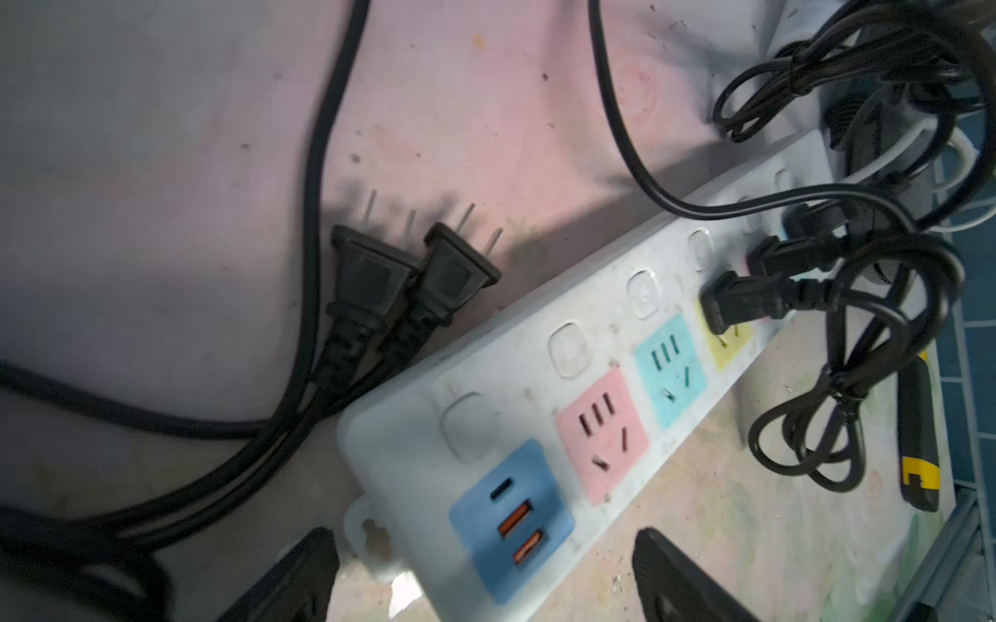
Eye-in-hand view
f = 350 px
Which sits nearest the claw tips: the black plug at (458,270) or the power strip? Reply in plain English. Should be the power strip.
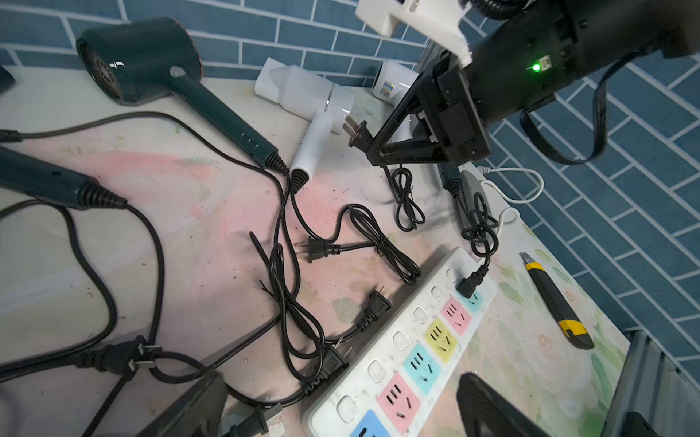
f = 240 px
Which sits nearest the claw tips: the white power strip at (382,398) or the black plug at (117,358)? Reply in plain English. Should be the white power strip.
